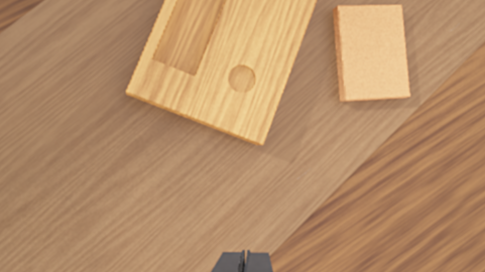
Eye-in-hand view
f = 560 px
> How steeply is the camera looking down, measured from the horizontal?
80 deg
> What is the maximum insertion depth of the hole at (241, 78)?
0.4 cm
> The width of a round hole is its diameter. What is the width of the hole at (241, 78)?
1.7 cm
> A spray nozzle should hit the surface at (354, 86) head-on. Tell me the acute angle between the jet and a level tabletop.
90 deg
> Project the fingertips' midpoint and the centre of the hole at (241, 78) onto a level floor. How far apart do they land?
8.1 cm
